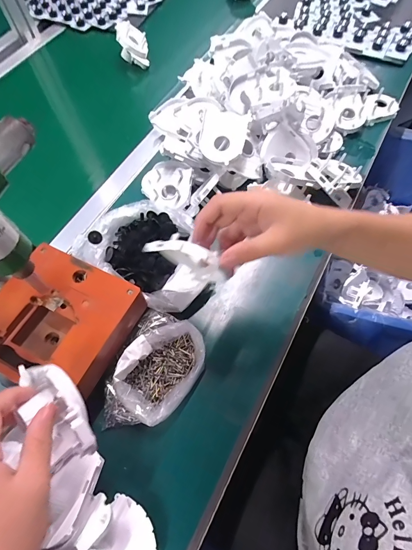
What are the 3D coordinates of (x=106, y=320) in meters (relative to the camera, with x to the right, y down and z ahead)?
(-0.112, 0.054, 0.345)

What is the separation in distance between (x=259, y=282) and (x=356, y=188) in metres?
0.23

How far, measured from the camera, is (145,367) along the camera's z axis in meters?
0.38

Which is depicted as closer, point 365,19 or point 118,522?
point 118,522

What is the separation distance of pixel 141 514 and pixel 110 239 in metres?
0.35

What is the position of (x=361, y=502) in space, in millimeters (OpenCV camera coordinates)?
(125, 183, 224)

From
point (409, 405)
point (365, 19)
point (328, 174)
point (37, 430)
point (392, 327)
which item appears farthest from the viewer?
point (365, 19)

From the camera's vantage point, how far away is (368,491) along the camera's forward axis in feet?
0.75

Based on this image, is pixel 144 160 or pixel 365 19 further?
pixel 365 19

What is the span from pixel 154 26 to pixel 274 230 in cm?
86.3

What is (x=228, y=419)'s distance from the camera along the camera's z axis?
0.35 meters

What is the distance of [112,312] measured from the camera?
350 mm

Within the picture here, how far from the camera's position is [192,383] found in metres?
0.36

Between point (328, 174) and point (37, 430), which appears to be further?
point (328, 174)

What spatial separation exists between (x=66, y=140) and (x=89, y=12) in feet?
1.13

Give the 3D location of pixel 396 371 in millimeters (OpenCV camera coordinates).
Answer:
(177, 91, 269)

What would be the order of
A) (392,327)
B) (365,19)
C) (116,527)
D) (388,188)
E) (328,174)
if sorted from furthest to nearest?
(388,188)
(365,19)
(392,327)
(328,174)
(116,527)

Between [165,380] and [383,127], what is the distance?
0.58 metres

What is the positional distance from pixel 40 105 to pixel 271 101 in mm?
709

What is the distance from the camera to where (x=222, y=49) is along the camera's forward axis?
62.8cm

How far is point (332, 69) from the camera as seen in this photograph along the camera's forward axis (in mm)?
602

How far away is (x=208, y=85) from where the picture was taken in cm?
58.8

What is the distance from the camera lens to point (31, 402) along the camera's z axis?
22.4 cm
